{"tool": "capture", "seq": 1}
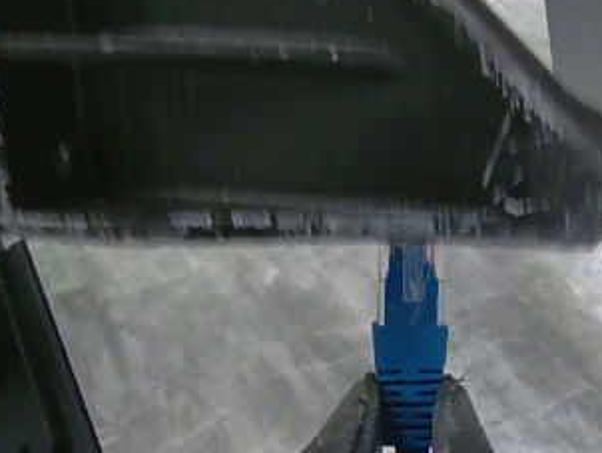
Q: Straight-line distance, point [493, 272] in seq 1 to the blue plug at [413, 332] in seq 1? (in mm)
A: 169
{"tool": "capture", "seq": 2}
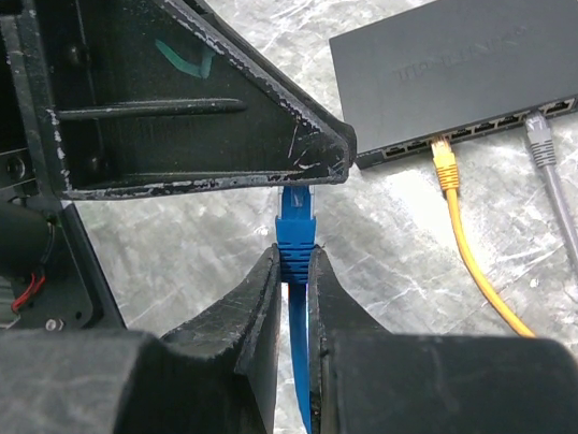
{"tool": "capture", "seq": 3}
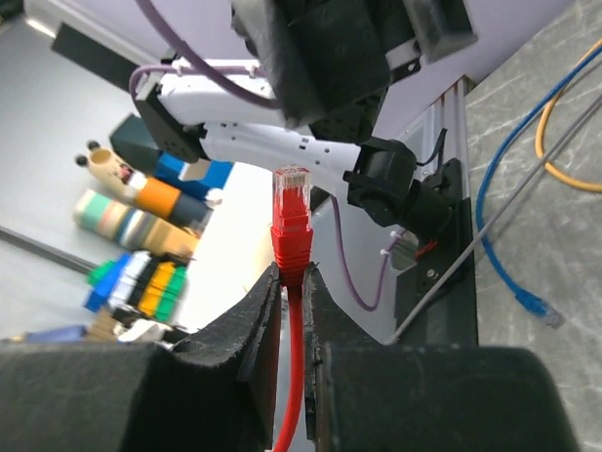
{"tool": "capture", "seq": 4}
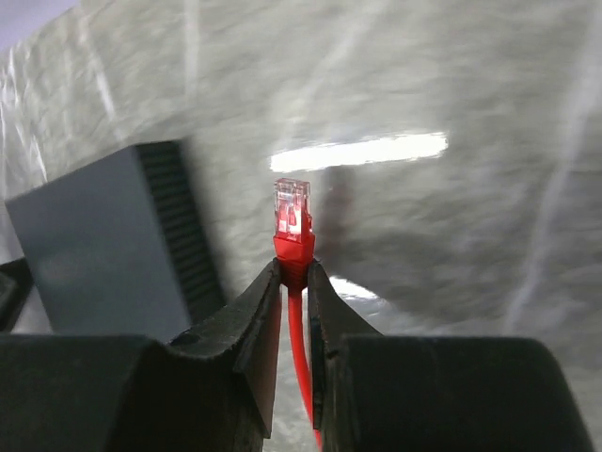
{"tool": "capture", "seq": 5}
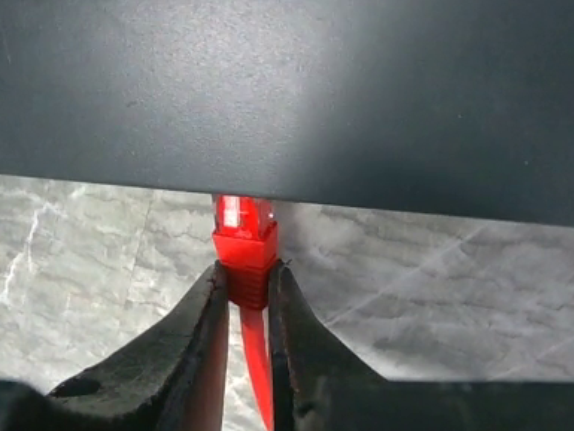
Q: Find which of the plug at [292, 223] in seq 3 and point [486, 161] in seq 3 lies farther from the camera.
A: point [486, 161] in seq 3
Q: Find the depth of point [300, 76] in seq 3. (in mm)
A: 172
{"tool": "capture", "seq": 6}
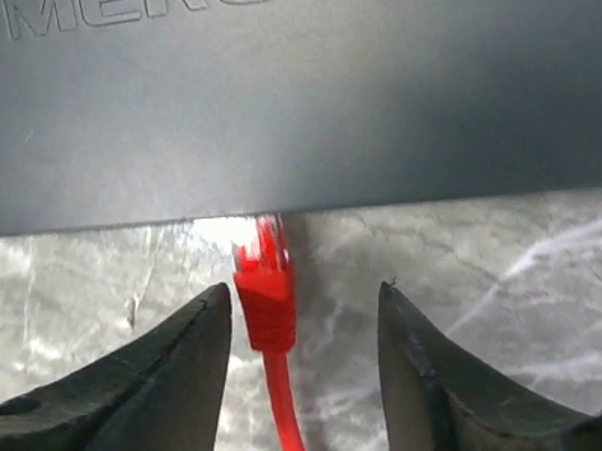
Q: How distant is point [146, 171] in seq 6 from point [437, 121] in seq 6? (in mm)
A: 64
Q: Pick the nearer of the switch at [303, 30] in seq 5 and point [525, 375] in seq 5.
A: switch at [303, 30] in seq 5
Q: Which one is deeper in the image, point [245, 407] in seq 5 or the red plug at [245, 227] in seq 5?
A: point [245, 407] in seq 5
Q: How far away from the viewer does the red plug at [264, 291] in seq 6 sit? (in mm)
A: 145
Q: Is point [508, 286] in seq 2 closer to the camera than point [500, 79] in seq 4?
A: no
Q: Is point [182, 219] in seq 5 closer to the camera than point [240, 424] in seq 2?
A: no
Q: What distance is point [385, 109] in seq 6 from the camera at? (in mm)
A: 120
